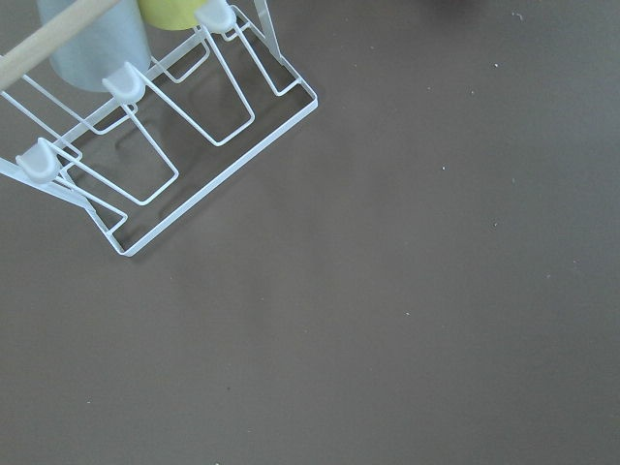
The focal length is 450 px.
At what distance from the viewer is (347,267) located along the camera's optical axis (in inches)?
15.52

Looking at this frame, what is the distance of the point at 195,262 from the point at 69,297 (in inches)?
4.75

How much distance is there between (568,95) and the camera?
1.329 ft

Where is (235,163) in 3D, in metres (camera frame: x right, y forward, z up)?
(-0.069, 0.415, 0.066)

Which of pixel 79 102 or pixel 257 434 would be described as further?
pixel 79 102

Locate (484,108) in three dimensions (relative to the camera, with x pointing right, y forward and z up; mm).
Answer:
(158, 409, 116)

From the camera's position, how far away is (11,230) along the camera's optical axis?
426mm

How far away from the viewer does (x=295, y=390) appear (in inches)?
14.97

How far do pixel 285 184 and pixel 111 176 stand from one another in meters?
0.166

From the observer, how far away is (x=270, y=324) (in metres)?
0.391

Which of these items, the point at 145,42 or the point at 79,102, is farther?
the point at 79,102

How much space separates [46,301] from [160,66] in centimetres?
24.3

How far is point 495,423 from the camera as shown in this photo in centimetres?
36.3

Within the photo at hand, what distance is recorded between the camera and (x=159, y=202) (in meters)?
0.419

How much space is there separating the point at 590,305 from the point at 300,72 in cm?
32.8

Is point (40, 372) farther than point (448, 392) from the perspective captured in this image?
Yes

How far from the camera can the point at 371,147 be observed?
1.349ft

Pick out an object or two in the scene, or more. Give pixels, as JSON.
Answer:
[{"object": "wire rack", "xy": [145, 146]}]
